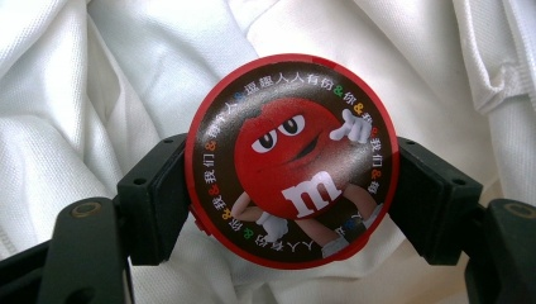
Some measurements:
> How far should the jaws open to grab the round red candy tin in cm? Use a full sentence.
The estimated width of the round red candy tin is 6 cm.
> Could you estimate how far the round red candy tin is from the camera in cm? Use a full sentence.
The camera is separated from the round red candy tin by 7 cm.
